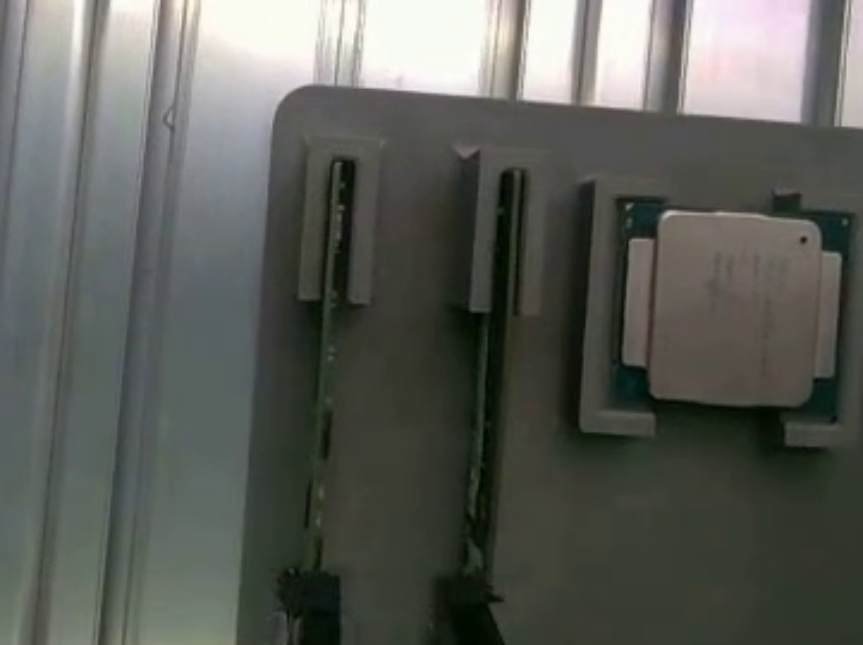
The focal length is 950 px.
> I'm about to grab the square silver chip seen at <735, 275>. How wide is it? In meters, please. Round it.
0.04 m
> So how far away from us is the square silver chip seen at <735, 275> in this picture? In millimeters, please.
209 mm
